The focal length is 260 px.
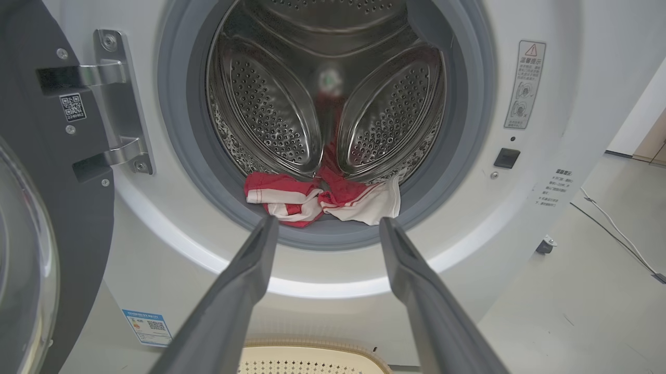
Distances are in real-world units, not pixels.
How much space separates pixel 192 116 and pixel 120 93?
0.067 m

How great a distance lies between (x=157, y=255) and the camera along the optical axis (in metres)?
0.345

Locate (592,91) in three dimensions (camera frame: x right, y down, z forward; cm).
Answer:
(24.2, -10.1, 22.3)

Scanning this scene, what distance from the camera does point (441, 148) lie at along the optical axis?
290 millimetres

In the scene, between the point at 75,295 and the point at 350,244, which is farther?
the point at 350,244

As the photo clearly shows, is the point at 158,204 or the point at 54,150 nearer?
the point at 54,150

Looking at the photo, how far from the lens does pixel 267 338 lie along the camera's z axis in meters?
0.428

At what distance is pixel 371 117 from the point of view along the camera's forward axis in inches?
24.19

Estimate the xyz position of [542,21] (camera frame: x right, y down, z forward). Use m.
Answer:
(0.179, -0.152, 0.205)

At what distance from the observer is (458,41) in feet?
0.717

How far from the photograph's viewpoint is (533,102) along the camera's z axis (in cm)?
24.4

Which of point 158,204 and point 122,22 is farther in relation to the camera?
point 158,204

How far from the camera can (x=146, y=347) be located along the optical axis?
47.8 centimetres

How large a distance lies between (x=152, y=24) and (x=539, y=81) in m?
0.360

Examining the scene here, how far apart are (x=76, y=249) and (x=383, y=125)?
585mm

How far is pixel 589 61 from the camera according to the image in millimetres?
209

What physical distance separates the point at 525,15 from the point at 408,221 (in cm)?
23.6

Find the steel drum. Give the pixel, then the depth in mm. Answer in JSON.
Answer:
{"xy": [280, 104], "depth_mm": 613}
